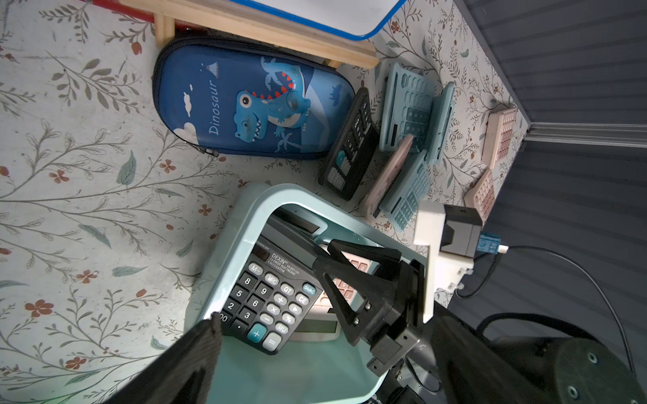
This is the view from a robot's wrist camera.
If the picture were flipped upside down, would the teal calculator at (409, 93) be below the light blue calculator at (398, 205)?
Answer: Yes
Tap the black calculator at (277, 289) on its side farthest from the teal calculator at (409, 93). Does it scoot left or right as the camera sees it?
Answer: Right
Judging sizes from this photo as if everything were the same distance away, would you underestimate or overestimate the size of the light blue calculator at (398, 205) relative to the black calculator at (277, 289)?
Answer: Underestimate
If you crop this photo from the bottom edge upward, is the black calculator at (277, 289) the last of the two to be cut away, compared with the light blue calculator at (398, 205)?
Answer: No
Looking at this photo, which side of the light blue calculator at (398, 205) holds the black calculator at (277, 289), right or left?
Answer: Left
